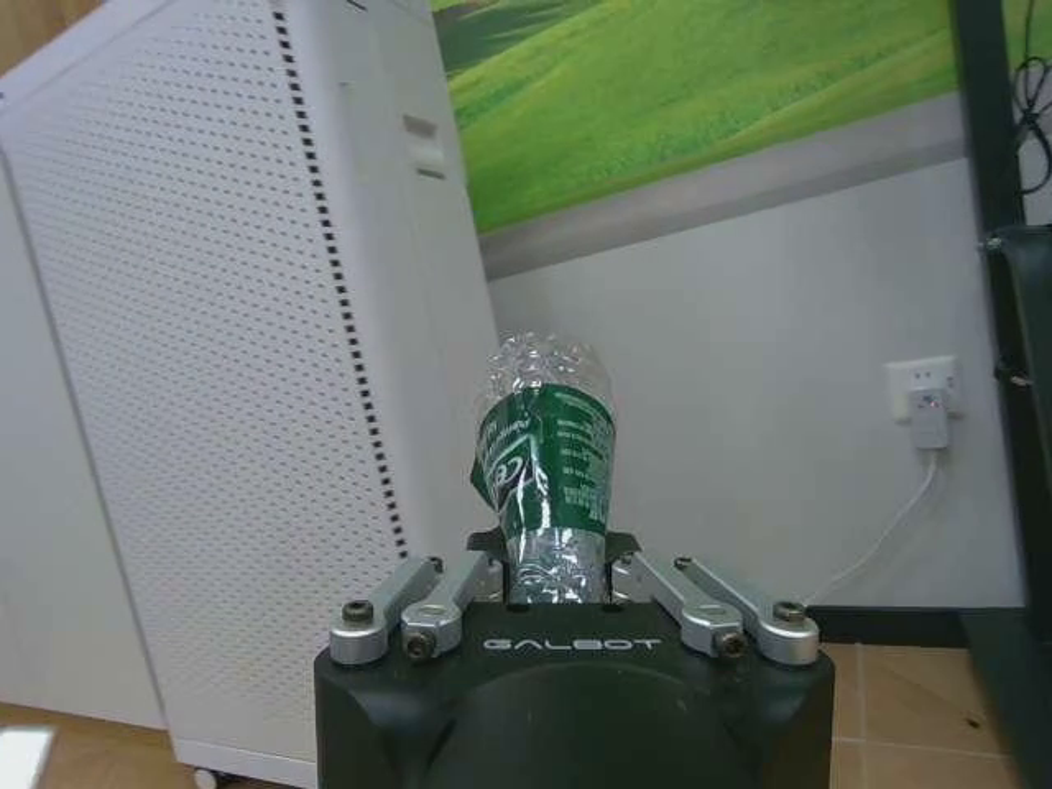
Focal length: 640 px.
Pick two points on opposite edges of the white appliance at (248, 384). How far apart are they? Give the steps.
Actual size ≈ 59.3 cm
Edges: (82, 420), (494, 332)
Size in pixels = √((494 - 82)² + (420 - 332)²) = 421 px
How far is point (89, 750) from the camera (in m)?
1.155
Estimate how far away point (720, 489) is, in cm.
105.2
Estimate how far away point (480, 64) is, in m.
1.088
